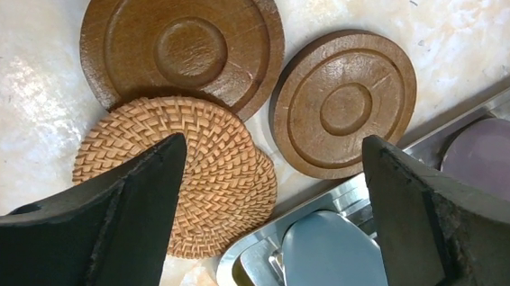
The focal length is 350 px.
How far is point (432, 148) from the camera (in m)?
0.288
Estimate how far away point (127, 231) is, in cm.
9.3
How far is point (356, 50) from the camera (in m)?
0.225
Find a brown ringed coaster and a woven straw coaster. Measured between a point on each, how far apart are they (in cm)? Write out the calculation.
Brown ringed coaster: at (346, 89), depth ≈ 24.0 cm
Woven straw coaster: at (228, 189), depth ≈ 23.1 cm
Offset across the image ≈ 10.3 cm
Depth offset = 24.0 - 23.1 = 0.9 cm
Total distance = sqrt(offset across the image^2 + depth offset^2) = sqrt(10.3^2 + 0.9^2) = 10.3 cm
